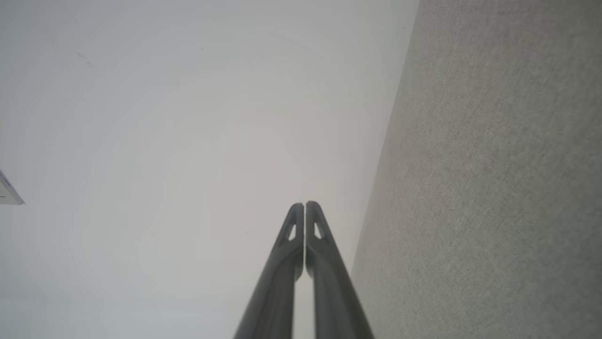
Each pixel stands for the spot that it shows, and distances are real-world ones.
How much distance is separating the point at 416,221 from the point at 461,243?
3.05 inches

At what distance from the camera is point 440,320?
0.726 ft

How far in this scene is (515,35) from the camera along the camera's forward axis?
0.15m

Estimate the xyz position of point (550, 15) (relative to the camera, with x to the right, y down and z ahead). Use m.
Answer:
(0.146, -0.091, 0.126)

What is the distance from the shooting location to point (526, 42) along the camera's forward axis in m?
0.14

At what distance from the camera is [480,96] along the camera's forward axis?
0.18m

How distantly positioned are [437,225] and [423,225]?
2.6 centimetres

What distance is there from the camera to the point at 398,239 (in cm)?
33.4

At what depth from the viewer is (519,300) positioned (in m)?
0.14

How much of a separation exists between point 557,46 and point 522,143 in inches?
2.26

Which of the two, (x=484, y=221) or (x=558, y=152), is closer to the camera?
(x=558, y=152)

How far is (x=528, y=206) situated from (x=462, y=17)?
0.18m

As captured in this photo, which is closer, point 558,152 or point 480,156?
point 558,152

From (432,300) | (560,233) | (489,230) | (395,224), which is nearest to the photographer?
(560,233)

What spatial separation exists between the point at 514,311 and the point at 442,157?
0.14 meters

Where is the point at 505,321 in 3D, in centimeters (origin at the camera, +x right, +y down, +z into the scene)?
(14.0, 10.5, 15.2)

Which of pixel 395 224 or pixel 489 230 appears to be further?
pixel 395 224

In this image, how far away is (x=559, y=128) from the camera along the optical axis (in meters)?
0.12

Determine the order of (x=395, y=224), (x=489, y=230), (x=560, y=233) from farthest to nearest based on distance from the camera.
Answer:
(x=395, y=224) > (x=489, y=230) > (x=560, y=233)

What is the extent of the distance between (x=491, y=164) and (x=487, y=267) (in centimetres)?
7.8

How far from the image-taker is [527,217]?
0.457 ft

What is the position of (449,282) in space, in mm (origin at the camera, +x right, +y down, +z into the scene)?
(137, 105, 211)

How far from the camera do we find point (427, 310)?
0.25 metres
